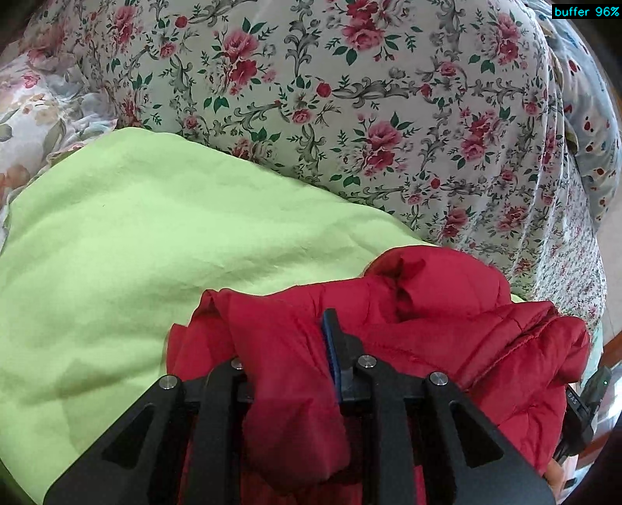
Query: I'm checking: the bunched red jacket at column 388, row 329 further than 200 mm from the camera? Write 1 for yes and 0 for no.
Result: 0
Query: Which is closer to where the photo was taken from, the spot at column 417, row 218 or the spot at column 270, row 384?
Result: spot at column 270, row 384
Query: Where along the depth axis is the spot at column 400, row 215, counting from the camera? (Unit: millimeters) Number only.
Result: 254
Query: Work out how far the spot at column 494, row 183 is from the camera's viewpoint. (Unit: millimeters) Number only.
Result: 197
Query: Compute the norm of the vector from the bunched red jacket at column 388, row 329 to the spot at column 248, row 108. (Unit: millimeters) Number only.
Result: 205
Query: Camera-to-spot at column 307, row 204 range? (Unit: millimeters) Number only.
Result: 208
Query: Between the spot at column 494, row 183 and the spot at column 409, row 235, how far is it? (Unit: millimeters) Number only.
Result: 126
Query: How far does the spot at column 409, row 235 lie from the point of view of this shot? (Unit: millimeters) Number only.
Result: 252
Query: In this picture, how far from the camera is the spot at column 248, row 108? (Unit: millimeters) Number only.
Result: 178
